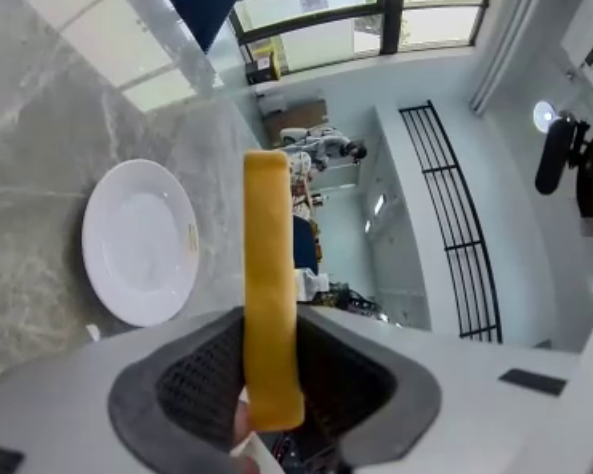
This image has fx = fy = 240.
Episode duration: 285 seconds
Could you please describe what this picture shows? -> A gripper with dark, textured fingers holds a long yellow-orange object near a plate on a grey, marbled surface, with a bright room in the background.
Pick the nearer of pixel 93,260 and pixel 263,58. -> pixel 93,260
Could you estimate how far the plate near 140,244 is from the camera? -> 0.6 ft
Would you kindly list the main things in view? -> In view are a gripper, a long yellow-orange object, a plate, a grey marbled surface, windows, a black railing and a person in the background.
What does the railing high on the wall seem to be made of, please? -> It seems to be made of dark-painted metal.
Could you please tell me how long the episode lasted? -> The episode lasted 285 seconds.
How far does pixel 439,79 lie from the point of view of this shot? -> 12.9 ft
